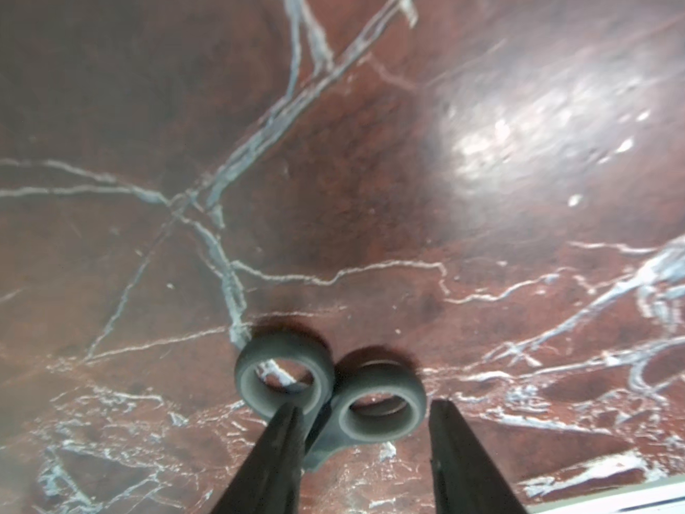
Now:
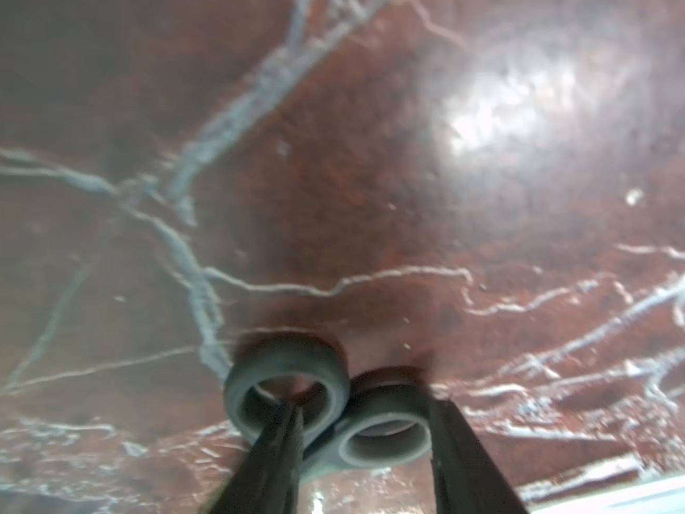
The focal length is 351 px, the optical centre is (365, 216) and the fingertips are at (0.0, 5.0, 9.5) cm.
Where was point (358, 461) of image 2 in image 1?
[362, 436]
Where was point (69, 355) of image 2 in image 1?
[131, 333]
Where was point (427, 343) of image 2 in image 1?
[415, 329]
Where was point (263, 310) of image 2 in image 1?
[277, 296]
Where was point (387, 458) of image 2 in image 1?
[389, 432]
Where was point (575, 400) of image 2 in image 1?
[560, 389]
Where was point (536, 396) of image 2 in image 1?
[522, 383]
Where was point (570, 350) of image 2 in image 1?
[546, 338]
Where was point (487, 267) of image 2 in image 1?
[457, 261]
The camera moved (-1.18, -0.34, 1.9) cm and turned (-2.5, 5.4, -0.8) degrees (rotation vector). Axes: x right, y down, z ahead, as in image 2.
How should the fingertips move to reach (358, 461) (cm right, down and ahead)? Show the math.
Match in image 1: (362, 436)
Lens distortion: small
With the camera's turn undone = (362, 436) rotated by (2.5, -5.4, 0.8) degrees = (326, 416)
Disparity in y = 416 - 461 = -45 px
Pixels from centre = 416 - 216 = 200 px
Depth = (focal length * move down - pixels from centre * move ahead) / disparity = (351 * (-0.34) - 200 * 1.9) / (-45) = (-119.34 - 380) / (-45) = -499.34 / (-45) = 11.1 cm
Right of the camera ~ -0.2 cm
Down from the camera ~ 7.3 cm
From the fingertips = (right, down, depth) - fingertips = (-0.2, 7.3, 11.1) - (0.0, 5.0, 9.5) = (-0.2, 2.3, 1.6) cm
Between the fingers? no
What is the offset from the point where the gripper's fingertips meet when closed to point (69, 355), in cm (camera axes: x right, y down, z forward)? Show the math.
Match in image 1: (131, 333)
Lens distortion: small
With the camera's turn undone = (131, 333) rotated by (2.5, -5.4, 0.8) degrees = (82, 320)
Disparity in y = 320 - 355 = -35 px
Pixels from centre = 320 - 216 = 104 px
Depth = (focal length * move down - pixels from centre * move ahead) / disparity = (351 * (-0.34) - 104 * 1.9) / (-35) = (-119.34 - 197.6) / (-35) = -316.94 / (-35) = 9.1 cm
Right of the camera ~ -7.7 cm
Down from the camera ~ 3.4 cm
From the fingertips = (right, down, depth) - fingertips = (-7.7, 3.4, 9.1) - (0.0, 5.0, 9.5) = (-7.7, -1.6, -0.4) cm
Between the fingers? no
